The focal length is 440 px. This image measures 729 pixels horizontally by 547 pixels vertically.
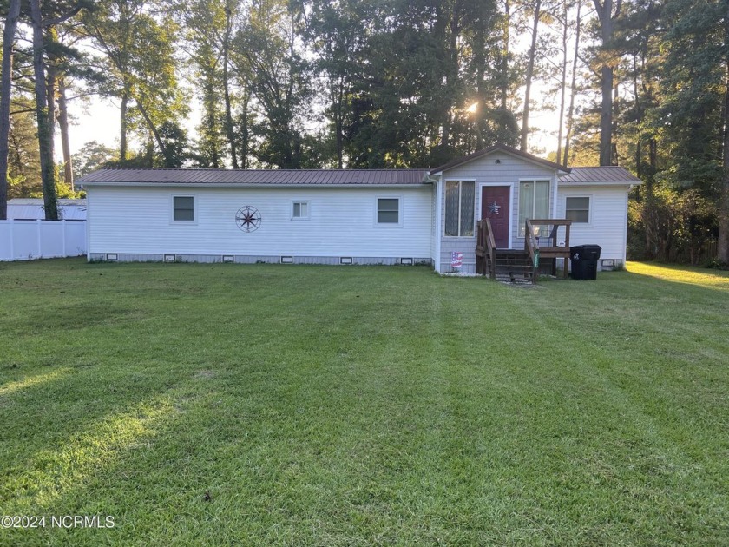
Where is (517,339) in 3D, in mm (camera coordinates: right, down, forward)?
(1804, 772, 5172)

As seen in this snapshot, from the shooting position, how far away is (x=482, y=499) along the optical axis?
2160mm

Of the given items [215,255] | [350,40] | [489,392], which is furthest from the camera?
[350,40]

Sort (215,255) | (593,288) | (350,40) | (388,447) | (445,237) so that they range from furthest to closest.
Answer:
(350,40), (215,255), (445,237), (593,288), (388,447)

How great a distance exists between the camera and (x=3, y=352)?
4.41m

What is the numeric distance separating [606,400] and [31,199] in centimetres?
3498

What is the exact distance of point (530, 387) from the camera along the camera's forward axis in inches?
143

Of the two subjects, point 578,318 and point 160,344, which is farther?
point 578,318

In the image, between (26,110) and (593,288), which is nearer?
(593,288)

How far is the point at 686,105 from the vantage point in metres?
15.0

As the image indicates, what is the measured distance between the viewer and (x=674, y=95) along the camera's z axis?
611 inches

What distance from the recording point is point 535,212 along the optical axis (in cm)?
1199

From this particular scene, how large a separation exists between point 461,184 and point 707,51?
9.93m

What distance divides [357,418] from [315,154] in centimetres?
2518

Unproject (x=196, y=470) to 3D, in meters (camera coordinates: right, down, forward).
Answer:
(-0.91, 1.07, 2.39)

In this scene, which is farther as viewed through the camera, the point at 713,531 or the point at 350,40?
the point at 350,40

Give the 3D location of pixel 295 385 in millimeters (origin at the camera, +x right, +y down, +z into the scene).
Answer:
(-572, 932, 3641)

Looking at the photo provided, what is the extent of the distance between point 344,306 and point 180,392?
157 inches

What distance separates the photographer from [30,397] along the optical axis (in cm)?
328

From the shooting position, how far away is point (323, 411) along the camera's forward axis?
316 centimetres

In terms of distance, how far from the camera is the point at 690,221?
17094 millimetres

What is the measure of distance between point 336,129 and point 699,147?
17.8 meters

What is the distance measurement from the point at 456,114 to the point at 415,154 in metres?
2.73
